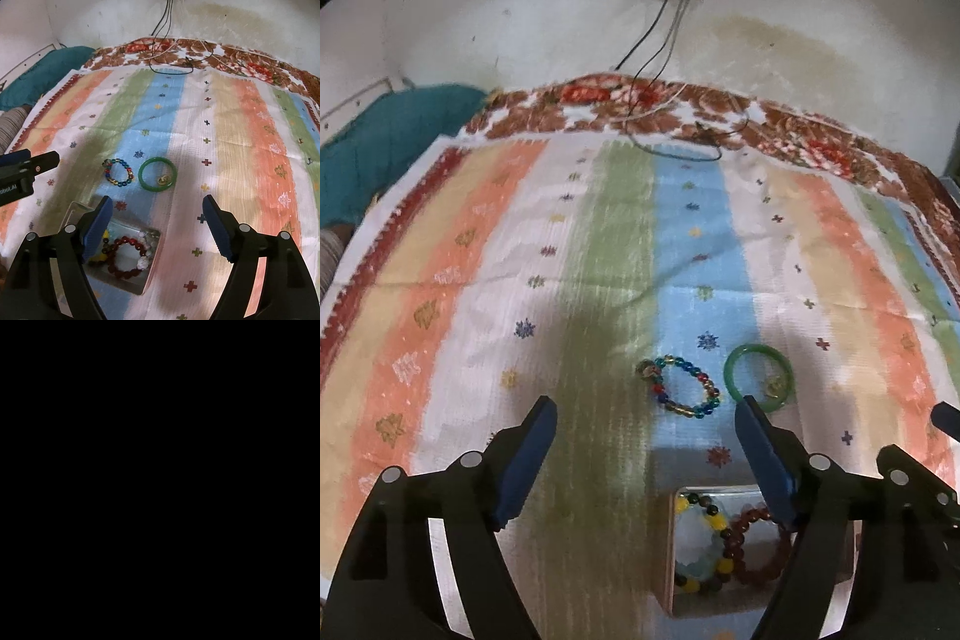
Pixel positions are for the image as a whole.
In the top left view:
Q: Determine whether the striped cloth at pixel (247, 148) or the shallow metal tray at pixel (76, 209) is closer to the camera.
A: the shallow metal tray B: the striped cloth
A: A
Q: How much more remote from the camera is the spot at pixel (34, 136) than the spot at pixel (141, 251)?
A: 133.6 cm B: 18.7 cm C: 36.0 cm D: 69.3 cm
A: B
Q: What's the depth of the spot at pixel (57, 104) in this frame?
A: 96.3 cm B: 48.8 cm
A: B
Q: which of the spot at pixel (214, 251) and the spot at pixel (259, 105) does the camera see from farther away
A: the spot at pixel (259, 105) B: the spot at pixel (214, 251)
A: A
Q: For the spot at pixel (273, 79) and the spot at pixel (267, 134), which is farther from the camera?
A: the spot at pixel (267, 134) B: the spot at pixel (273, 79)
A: B
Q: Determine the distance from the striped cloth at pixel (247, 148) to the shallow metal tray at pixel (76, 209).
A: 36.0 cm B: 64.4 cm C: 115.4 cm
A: A
